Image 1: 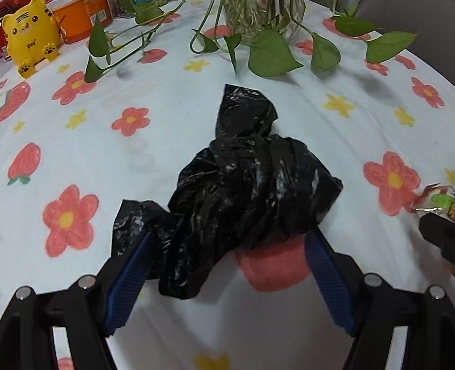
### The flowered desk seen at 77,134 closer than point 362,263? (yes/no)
No.

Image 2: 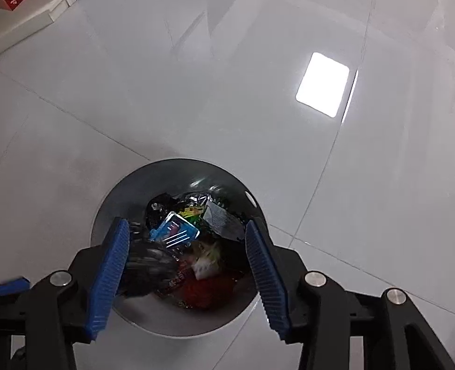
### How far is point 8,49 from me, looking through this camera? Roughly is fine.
27 inches.

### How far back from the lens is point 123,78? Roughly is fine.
26 inches.

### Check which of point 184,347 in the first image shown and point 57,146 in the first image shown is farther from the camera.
Point 57,146 in the first image shown.

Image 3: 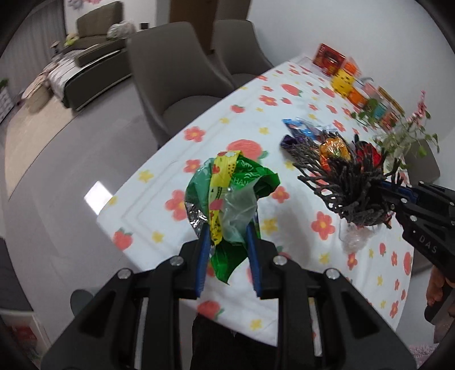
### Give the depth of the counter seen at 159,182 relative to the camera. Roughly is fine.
11 inches.

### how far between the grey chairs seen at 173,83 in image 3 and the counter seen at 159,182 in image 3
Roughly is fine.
25 inches.

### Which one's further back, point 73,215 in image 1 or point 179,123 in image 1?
Point 179,123 in image 1.

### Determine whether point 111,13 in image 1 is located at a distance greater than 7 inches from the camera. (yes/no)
Yes.

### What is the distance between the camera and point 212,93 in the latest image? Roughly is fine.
34 inches.

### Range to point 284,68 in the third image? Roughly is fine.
24 inches.

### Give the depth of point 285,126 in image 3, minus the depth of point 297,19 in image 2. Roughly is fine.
-12 inches.

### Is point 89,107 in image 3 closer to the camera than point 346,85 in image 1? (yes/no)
No.

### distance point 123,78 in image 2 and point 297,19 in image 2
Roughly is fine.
20 inches.

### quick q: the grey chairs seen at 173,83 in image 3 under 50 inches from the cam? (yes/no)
Yes.

